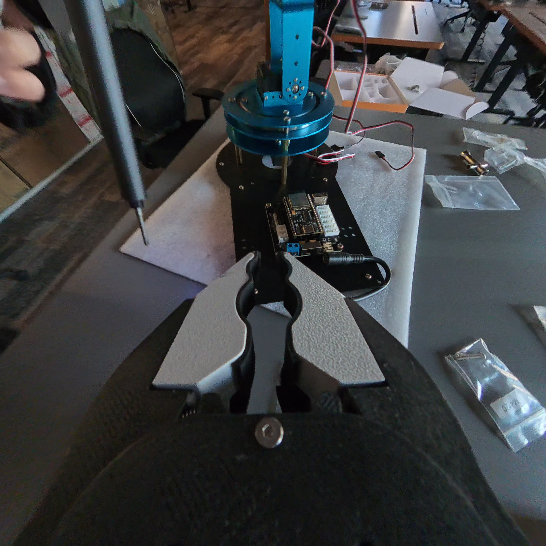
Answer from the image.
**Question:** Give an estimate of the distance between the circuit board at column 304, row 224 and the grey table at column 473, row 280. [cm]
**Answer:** Estimated: 17.1 centimetres.

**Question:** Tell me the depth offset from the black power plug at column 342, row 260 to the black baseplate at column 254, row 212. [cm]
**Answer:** by 5.4 centimetres

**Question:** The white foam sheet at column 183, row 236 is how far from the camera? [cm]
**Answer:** The camera is 24.3 centimetres from the white foam sheet at column 183, row 236.

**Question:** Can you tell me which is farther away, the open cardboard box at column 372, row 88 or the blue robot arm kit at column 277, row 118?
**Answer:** The open cardboard box is the more distant one.

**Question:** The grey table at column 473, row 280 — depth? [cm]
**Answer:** Depth: 21.8 centimetres.

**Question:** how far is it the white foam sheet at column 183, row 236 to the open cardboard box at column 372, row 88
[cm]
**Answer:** That's roughly 133.5 centimetres.

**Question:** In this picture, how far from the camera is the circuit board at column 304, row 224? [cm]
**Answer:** 20.1 centimetres or so.

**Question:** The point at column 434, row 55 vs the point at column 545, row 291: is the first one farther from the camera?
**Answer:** Yes

